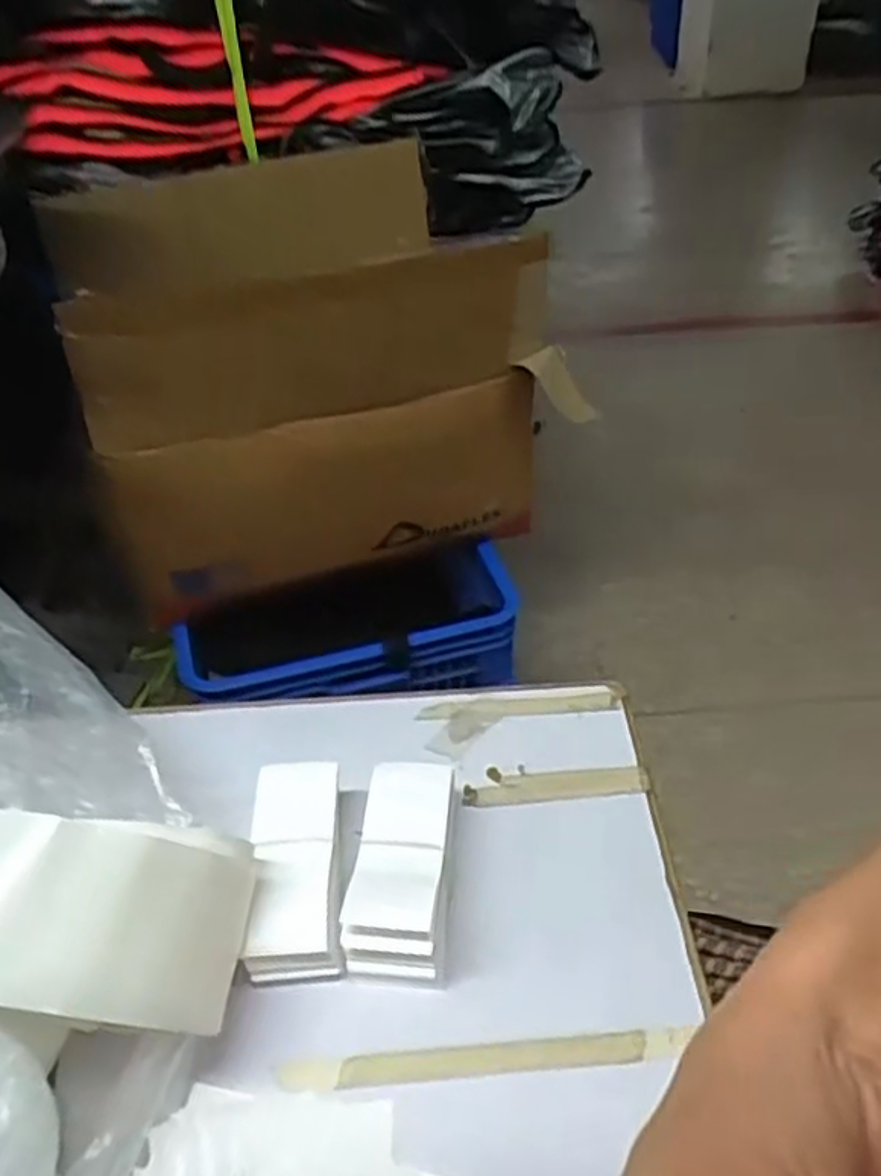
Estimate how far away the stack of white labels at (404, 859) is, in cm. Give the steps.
Opposite edges: (404, 762), (389, 978)
Physical span ≈ 8.0 cm
Apparent span = √((404 - 389)² + (978 - 762)²) = 217 px
Focal length ≈ 930 px
Depth = focal length · physical span / apparent span = 930 · 8.0 / 217 = 34.3 cm
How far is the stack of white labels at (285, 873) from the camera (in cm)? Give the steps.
Opposite edges: (288, 763), (292, 981)
Physical span ≈ 8.1 cm
Apparent span = √((292 - 288)² + (981 - 763)²) = 218 px
Depth = focal length · physical span / apparent span = 930 · 8.1 / 218 = 34.6 cm
